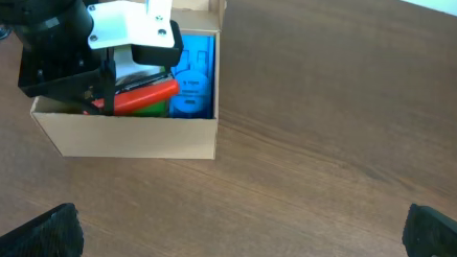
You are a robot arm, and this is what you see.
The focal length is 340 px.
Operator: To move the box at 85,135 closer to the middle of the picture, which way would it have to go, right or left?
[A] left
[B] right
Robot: B
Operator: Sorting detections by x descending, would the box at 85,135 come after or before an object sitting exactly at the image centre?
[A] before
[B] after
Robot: B
